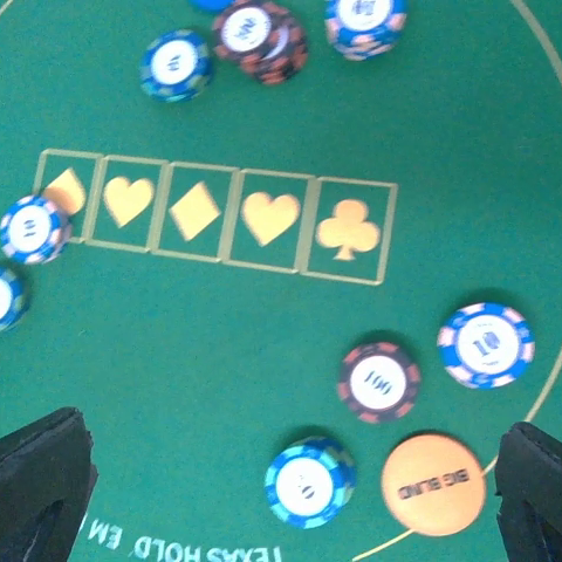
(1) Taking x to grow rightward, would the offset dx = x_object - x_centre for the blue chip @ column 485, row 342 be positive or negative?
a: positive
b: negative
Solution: a
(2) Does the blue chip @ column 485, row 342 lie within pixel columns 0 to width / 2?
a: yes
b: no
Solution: b
